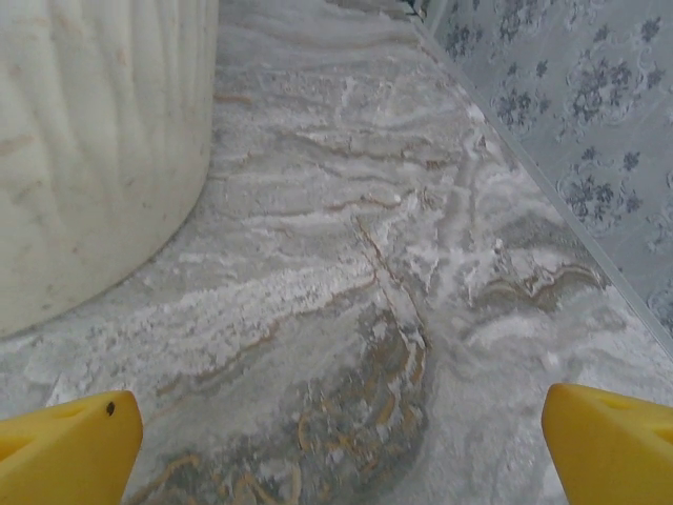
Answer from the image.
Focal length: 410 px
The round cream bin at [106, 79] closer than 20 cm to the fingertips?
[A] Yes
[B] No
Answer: [A]
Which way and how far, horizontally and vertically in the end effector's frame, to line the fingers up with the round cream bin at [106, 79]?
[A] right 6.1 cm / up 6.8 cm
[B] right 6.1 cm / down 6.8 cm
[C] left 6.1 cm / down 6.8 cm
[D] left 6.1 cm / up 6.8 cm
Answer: [D]
